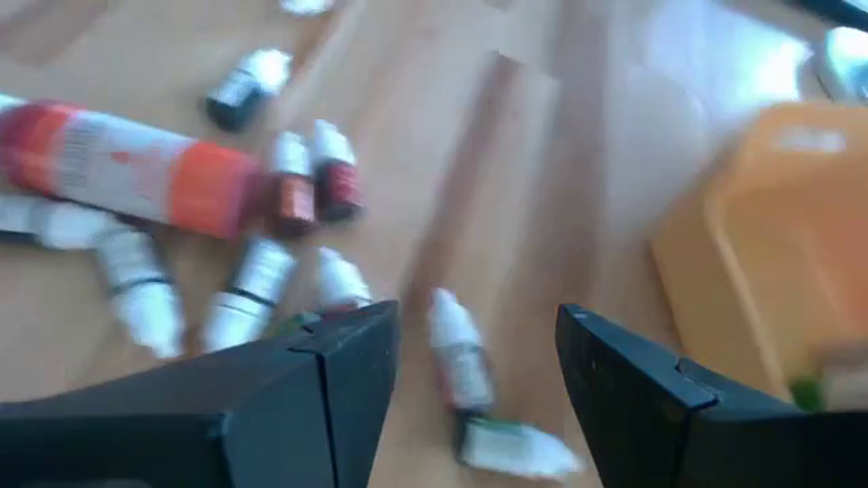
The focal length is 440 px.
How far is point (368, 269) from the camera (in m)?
0.192
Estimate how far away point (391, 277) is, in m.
0.193
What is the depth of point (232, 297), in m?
0.157
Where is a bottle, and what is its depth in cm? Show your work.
Position in the image: (246, 304)
Edge pixels: (227, 289), (272, 312)
Size in the image = sqrt((272 - 227)^2 + (312 - 289)^2) = 51 px
Actual size ≈ 1.8 cm
Distance = focal length * actual size / size in the image = 440 * 1.8 / 51 = 15.5 cm
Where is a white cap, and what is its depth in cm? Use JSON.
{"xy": [145, 304], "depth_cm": 14.9}
